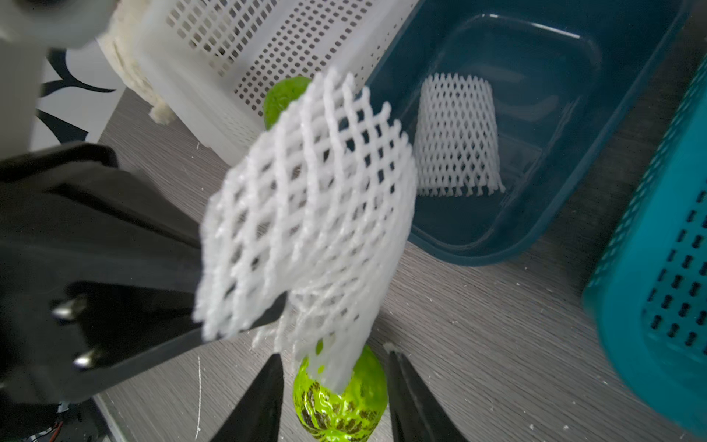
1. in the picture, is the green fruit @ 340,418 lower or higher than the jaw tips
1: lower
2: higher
1
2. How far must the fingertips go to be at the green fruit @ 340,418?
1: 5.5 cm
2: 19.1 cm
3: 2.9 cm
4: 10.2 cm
4
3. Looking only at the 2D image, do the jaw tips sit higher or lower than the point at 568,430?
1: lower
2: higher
2
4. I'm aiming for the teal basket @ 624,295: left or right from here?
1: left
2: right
2
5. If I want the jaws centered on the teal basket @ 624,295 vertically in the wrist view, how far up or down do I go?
up by 1.7 cm
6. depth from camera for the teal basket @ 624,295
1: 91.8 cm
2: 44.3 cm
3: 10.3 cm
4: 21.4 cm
3
